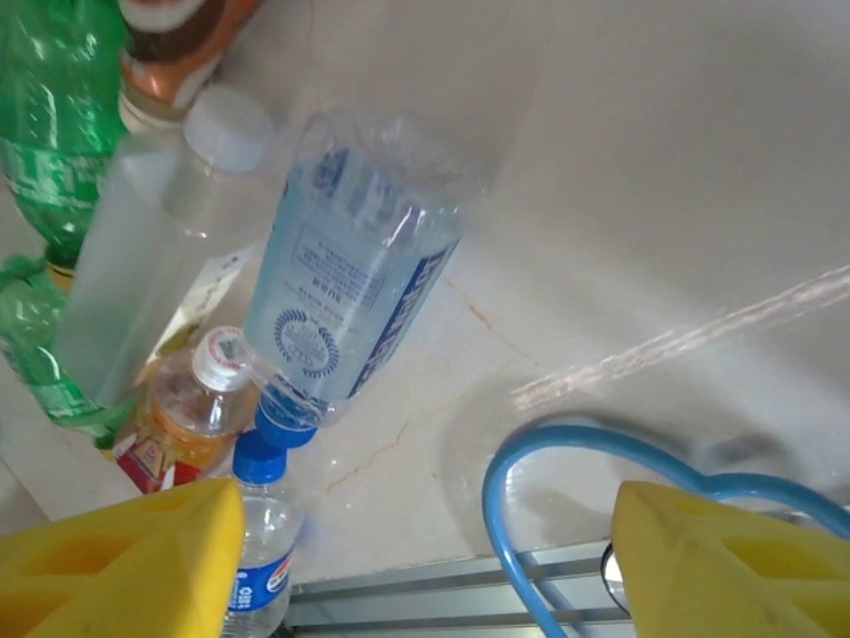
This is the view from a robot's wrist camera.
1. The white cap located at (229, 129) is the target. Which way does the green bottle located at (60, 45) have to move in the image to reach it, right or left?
Right
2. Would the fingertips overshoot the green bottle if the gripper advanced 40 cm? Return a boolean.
True
